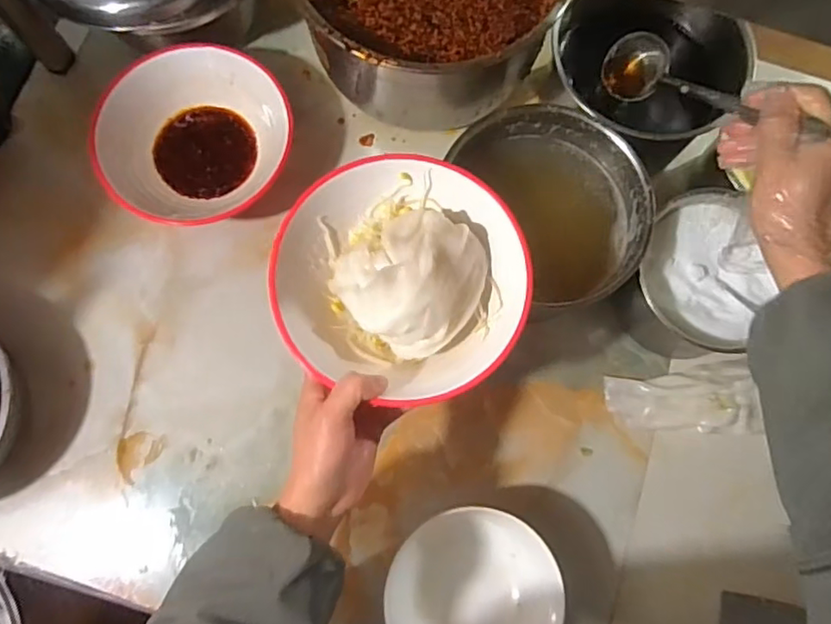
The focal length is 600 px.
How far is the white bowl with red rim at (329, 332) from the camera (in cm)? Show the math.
Edges: (267, 281), (533, 281)
Actual span ≈ 21.2 cm
Apparent span = 533 - 267 = 266 px
Distance = focal length × actual span / apparent span = 600 × 21.2 / 266 = 47.8 cm
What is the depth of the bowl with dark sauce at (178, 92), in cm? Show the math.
Edges: (89, 134), (293, 134)
Actual span ≈ 22.5 cm
Apparent span = 293 - 89 = 204 px
Distance = focal length × actual span / apparent span = 600 × 22.5 / 204 = 66.2 cm
